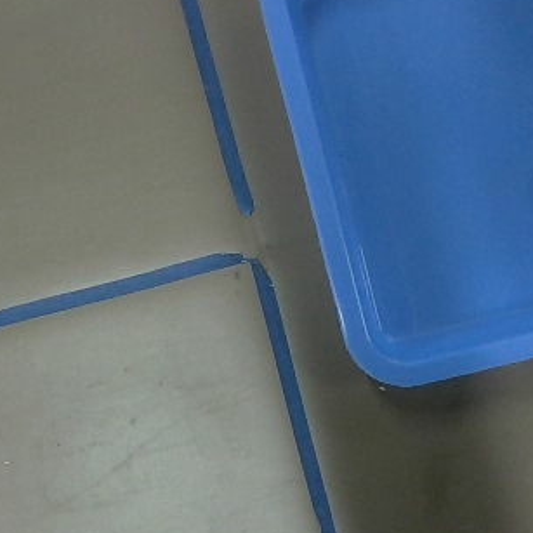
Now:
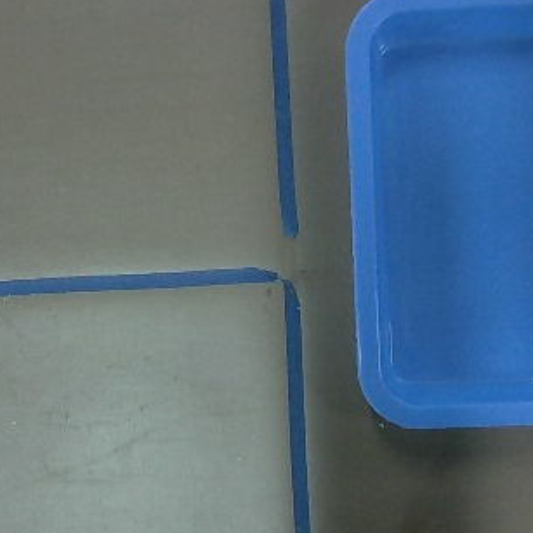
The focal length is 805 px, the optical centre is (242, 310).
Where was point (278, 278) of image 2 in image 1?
[244, 259]
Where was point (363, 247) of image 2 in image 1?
[321, 209]
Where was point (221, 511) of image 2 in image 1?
[235, 508]
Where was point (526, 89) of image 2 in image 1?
[461, 5]
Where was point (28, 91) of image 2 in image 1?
out of view
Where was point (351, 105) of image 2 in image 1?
[278, 62]
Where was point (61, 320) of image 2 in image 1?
[30, 348]
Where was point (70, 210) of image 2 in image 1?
[14, 234]
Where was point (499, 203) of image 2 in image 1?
[456, 132]
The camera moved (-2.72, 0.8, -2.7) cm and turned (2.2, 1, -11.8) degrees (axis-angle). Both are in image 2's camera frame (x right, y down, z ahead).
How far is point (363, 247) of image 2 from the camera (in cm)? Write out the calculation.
Same point in image 1: (321, 209)
Lens distortion: small
Without the rotation = (321, 209) rotated by (-2.2, -1, 11.8) degrees = (322, 257)
Shift in x = 322 − 363 = -41 px
Pixels from centre = 322 − 242 = 80 px
Depth = (focal length × move right − pixels from centre × move ahead) ÷ shift = (805 × (-2.72) − 80 × (-2.7)) ÷ (-41) = (-2189.6 − (-216)) ÷ (-41) = -1973.6 ÷ (-41) = 48.1 cm
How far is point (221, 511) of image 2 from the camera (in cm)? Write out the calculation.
Same point in image 1: (235, 508)
Lens distortion: small
Without the rotation = (235, 508) rotated by (-2.2, -1, 11.8) degrees = (177, 534)
Shift in x = 177 − 221 = -44 px
Pixels from centre = 177 − 242 = -65 px
Depth = (focal length × move right − pixels from centre × move ahead) ÷ shift = (805 × (-2.72) − (-65) × (-2.7)) ÷ (-44) = (-2189.6 − 175.5) ÷ (-44) = -2365.1 ÷ (-44) = 53.8 cm
